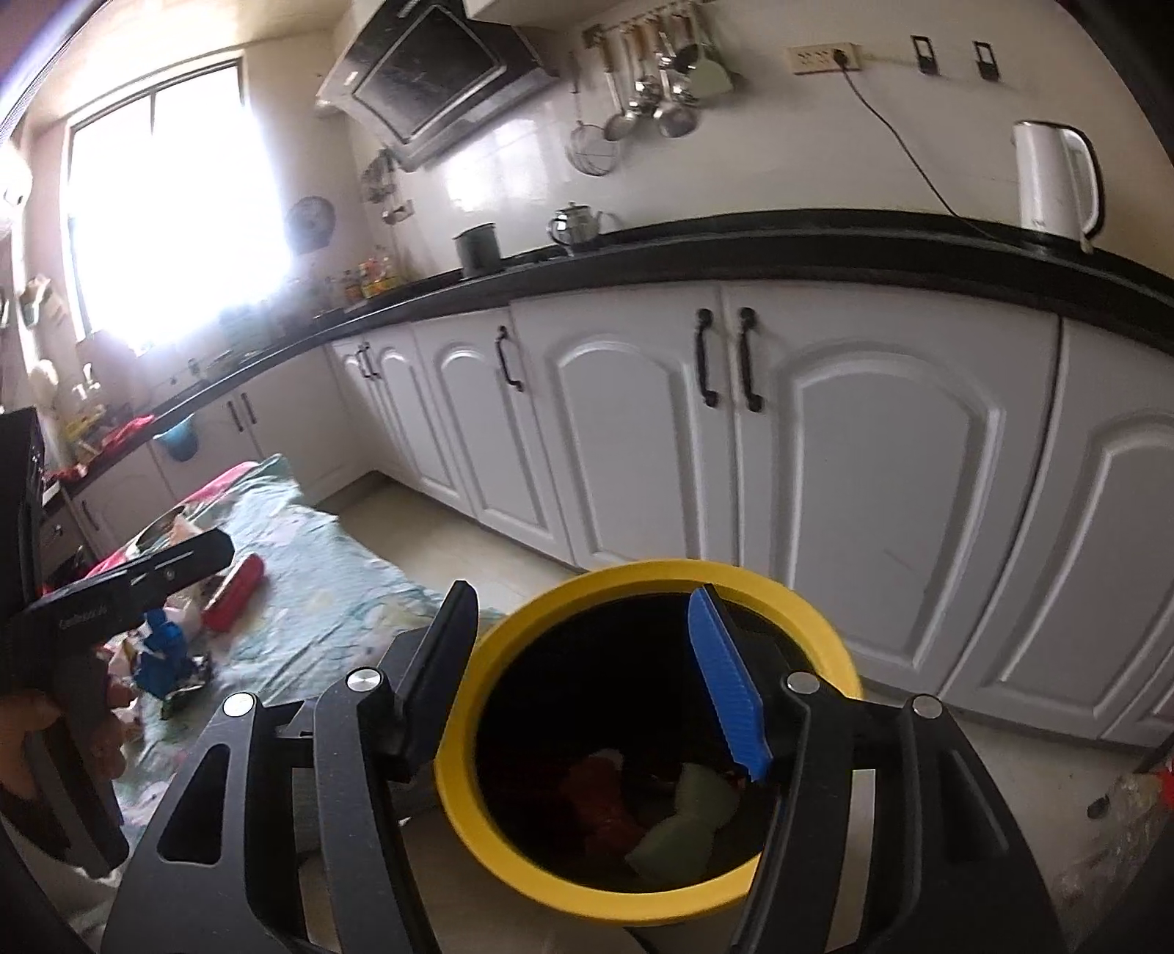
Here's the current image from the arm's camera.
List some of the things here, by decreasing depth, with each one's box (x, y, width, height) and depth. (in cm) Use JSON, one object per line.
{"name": "silver teapot", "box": [548, 203, 54, 51], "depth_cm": 103.9}
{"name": "metal strainer", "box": [565, 57, 54, 120], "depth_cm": 97.3}
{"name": "metal ladle", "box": [599, 34, 43, 108], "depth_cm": 88.2}
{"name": "metal ladle", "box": [646, 21, 53, 118], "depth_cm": 82.4}
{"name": "yellow-rimmed black trash bin", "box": [435, 560, 427, 365], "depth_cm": 36.0}

